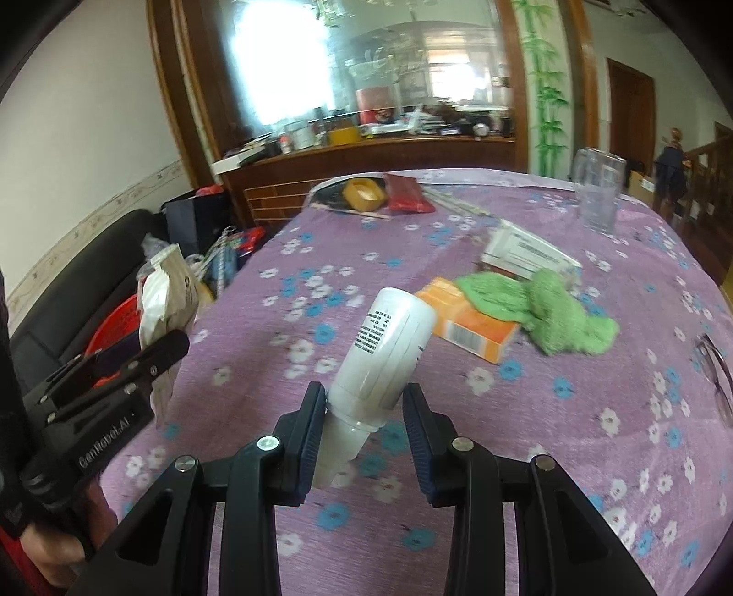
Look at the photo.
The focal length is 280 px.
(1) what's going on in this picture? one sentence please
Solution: a black gripper holds a white bottle over a table with a purple flowered cloth, with a green cloth, an orange box and other things on it, while another gripper on the left holds a crumpled packet.
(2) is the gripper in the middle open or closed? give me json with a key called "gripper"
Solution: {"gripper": "partly open, with its jaws around an object"}
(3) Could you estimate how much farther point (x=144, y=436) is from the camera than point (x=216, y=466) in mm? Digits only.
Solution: 144
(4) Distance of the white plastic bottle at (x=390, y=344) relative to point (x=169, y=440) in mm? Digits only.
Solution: 253
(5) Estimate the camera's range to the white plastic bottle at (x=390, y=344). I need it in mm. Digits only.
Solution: 110
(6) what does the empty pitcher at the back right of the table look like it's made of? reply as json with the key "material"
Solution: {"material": "clear glass or plastic"}
